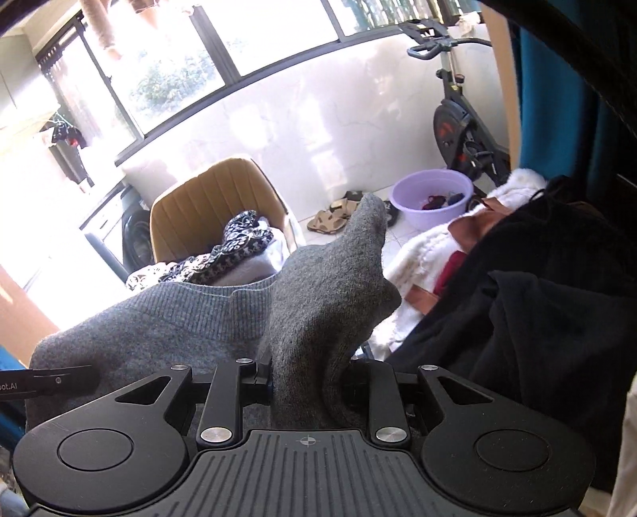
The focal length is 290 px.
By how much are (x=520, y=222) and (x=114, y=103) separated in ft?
7.78

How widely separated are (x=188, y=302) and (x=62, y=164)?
2.56 meters

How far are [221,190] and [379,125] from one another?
1.29 meters

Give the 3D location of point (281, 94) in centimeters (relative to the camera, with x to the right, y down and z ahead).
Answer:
(-12.6, -110.1, 154.4)

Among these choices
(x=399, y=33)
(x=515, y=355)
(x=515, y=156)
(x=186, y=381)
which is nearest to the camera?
(x=186, y=381)

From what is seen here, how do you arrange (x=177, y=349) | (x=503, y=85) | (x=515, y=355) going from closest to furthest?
1. (x=177, y=349)
2. (x=515, y=355)
3. (x=503, y=85)

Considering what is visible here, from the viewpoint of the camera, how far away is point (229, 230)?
703mm

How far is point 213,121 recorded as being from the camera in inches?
63.97

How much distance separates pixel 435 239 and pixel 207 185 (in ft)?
2.24

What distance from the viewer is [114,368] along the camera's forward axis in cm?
14.1

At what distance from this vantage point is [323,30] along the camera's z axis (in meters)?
1.41

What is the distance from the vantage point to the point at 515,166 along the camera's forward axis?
640 mm

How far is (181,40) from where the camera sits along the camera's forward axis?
4.463ft

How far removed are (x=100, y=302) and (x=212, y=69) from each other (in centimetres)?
156.4

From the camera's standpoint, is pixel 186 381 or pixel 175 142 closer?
pixel 186 381

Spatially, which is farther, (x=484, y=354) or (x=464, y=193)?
(x=464, y=193)

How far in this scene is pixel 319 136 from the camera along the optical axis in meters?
1.73

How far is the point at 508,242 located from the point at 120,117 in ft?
7.64

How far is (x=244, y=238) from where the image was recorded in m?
0.65

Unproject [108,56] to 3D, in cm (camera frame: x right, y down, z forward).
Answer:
(-134.0, -154.5, 130.5)

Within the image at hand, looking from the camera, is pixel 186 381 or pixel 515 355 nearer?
pixel 186 381

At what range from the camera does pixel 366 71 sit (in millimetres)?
1459

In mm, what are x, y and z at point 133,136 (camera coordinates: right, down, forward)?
(-1213, -1025, 1730)
